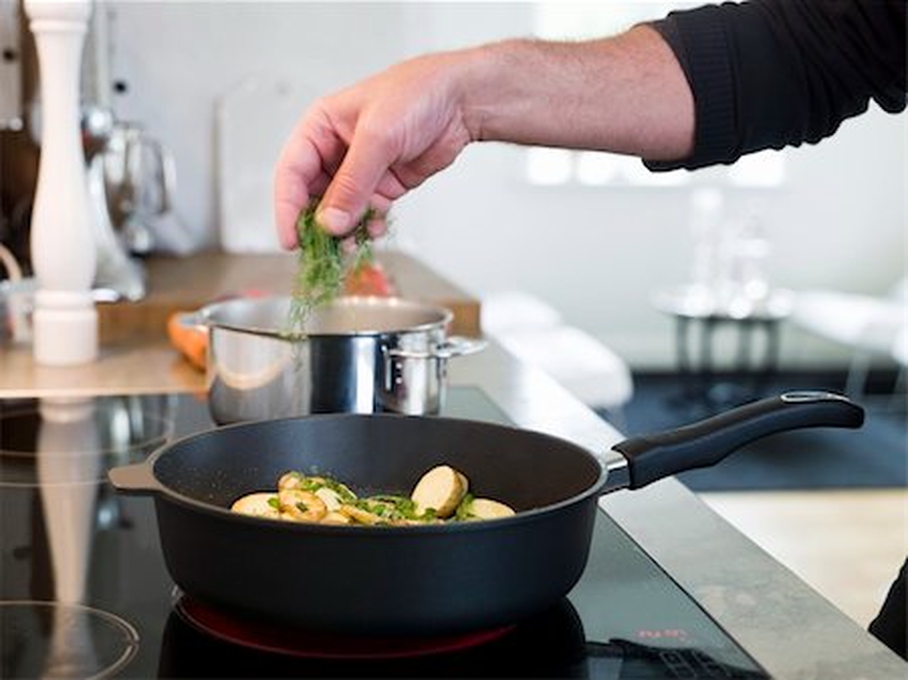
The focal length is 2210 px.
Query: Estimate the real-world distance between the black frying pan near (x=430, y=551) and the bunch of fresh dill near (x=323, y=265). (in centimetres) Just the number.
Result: 46
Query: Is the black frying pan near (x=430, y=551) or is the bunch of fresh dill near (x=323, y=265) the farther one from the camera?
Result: bunch of fresh dill
